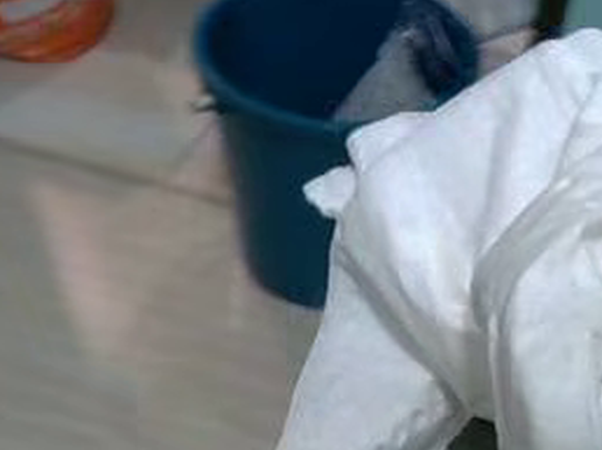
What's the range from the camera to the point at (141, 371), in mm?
The point at (141, 371) sits about 1020 millimeters away.
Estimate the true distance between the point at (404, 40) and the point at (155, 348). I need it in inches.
I get 17.0 inches.
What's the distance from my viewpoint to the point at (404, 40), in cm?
Looks like 106.4 centimeters.
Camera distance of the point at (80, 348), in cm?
Roughly 104.5 centimeters.
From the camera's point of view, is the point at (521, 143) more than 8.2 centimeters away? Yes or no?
Yes.
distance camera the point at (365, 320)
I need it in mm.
About 121 millimeters from the camera.
